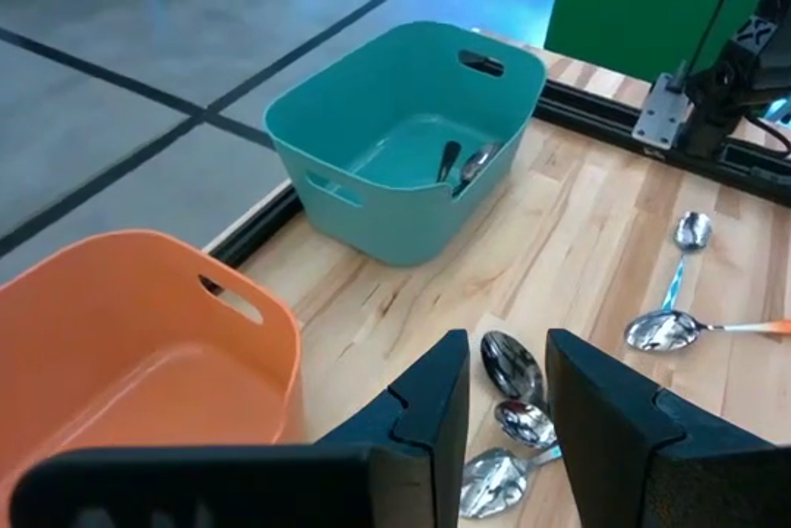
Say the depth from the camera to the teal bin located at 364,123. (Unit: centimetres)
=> Somewhere near 53.9 centimetres.
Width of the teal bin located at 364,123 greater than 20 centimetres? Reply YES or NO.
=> YES.
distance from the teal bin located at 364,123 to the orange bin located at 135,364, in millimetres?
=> Estimated: 327 millimetres.
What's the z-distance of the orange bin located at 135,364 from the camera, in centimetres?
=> Approximately 36.7 centimetres.
